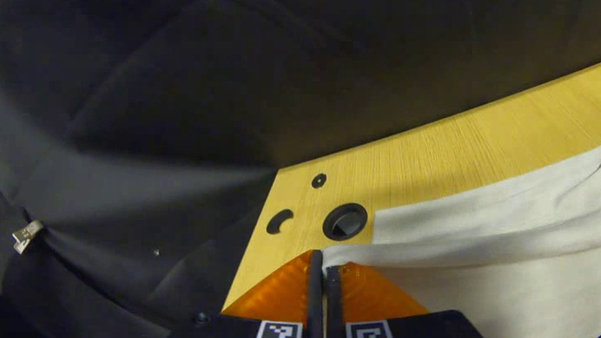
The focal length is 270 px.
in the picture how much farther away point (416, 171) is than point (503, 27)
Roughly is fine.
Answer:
~12 centimeters
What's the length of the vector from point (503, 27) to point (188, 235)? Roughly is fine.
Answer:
~56 centimeters
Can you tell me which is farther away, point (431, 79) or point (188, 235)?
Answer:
Point (188, 235)
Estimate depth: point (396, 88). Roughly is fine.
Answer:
~24 centimeters
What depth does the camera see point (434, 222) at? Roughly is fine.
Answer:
~22 centimeters
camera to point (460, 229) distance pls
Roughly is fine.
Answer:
~19 centimeters
